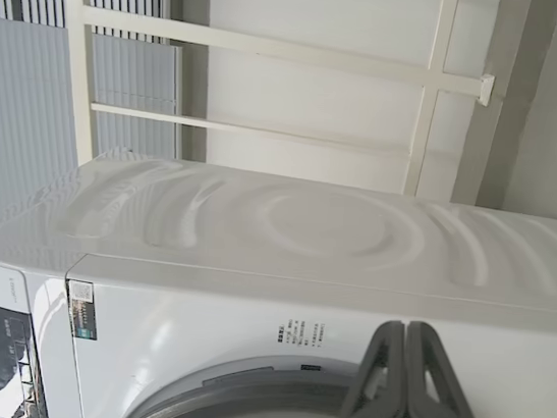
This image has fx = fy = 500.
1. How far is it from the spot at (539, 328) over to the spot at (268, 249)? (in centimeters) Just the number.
30.7
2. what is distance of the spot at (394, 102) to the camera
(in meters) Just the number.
1.176
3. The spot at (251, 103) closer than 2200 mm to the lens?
yes
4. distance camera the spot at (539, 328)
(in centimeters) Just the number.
46.1
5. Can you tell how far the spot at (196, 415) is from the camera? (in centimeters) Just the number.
49.5
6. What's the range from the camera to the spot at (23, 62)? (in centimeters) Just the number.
136.3
